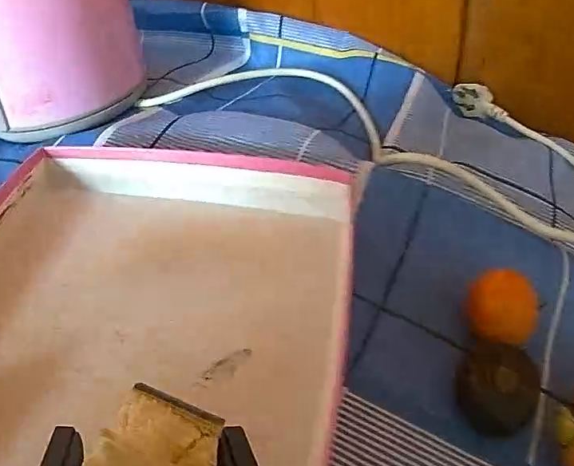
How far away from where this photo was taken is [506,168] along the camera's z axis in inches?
13.11

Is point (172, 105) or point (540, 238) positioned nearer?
point (540, 238)

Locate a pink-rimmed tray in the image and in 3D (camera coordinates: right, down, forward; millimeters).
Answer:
(345, 262), at (25, 12, 212)

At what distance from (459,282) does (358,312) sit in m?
0.061

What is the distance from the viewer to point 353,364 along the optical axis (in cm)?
20.9

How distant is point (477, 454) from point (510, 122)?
0.297m

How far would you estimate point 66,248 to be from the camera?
9.44 inches

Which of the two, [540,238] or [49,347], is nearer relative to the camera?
[49,347]

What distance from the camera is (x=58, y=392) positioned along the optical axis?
177 mm

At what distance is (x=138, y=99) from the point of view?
371 mm

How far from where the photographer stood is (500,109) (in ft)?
1.278

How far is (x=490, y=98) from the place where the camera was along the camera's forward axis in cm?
39.8

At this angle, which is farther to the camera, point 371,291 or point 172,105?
point 172,105

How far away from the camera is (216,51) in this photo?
0.456 m

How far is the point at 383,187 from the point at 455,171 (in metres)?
0.047

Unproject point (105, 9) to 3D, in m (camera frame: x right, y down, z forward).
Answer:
(-0.118, -0.167, 0.314)

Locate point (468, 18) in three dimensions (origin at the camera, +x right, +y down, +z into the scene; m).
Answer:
(0.167, -0.186, 0.380)

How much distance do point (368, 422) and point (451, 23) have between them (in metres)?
0.346
